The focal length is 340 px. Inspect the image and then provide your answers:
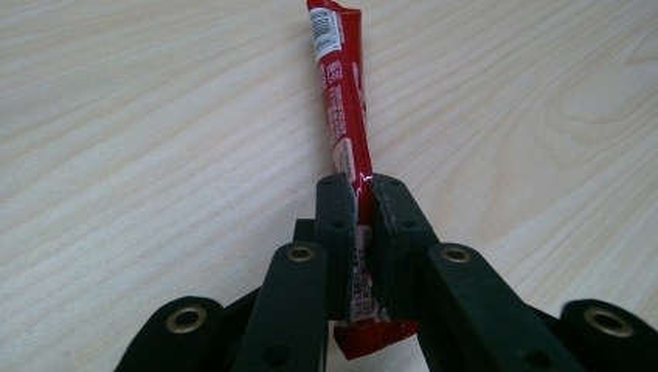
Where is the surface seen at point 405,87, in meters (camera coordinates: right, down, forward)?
(0.037, -0.047, 0.161)

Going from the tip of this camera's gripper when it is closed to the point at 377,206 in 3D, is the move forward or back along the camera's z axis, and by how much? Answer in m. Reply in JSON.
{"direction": "back", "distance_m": 0.024}

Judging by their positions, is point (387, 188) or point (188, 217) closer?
point (387, 188)

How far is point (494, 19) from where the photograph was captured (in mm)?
197

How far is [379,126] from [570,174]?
0.089 metres

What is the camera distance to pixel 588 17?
0.696ft

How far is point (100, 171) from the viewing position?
0.122 m

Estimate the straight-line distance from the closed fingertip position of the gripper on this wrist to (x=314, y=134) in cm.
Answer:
4.4

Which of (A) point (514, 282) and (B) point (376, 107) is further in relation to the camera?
(B) point (376, 107)

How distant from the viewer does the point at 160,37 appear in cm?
15.7

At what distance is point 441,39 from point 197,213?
0.503 feet

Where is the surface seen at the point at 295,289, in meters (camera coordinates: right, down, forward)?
(-0.006, 0.019, 0.062)

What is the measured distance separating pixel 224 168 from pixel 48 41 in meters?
0.104

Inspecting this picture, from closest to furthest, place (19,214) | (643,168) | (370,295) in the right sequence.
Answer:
(370,295), (19,214), (643,168)

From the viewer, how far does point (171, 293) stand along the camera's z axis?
106 millimetres

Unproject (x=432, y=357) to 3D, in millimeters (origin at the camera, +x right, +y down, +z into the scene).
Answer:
(22, 37, 72)

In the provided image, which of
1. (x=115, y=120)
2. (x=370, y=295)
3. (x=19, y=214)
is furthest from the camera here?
(x=115, y=120)

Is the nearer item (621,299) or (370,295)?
(370,295)

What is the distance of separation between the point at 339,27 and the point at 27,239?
0.426 ft

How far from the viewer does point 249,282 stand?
0.111 m

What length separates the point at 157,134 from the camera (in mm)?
133

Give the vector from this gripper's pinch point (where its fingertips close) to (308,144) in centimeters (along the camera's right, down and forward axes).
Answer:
(-1.8, -2.5, 2.6)

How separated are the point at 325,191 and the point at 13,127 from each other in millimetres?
125

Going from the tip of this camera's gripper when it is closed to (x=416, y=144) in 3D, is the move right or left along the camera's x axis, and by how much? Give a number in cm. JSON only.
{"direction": "right", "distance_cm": 2.8}

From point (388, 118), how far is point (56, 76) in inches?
5.59

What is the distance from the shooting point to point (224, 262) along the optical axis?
113mm

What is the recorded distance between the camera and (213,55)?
6.13 inches
